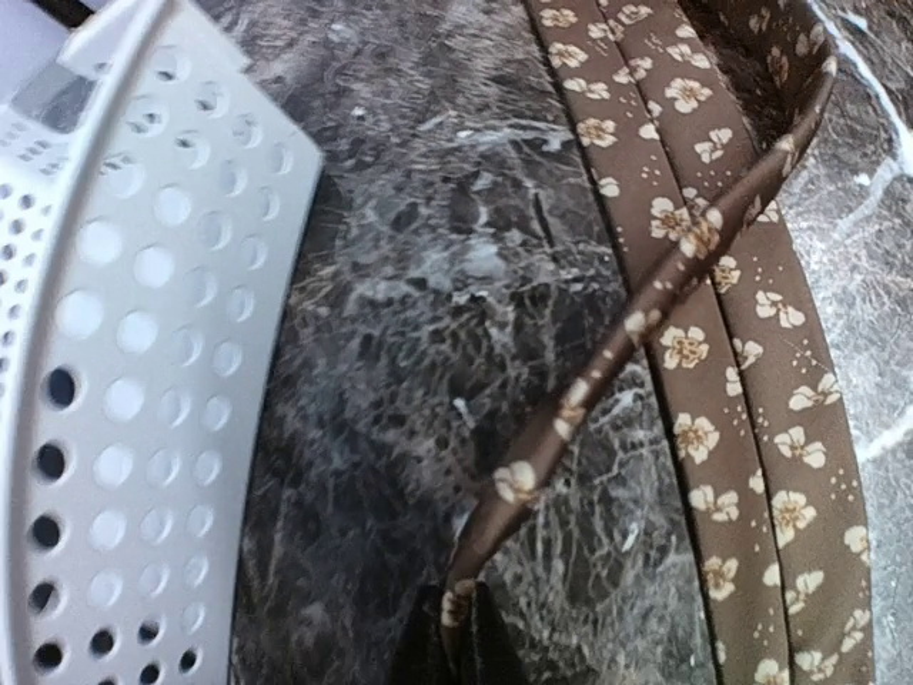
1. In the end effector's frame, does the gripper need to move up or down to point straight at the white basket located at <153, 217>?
Up.
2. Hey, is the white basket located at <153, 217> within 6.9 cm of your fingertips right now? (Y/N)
N.
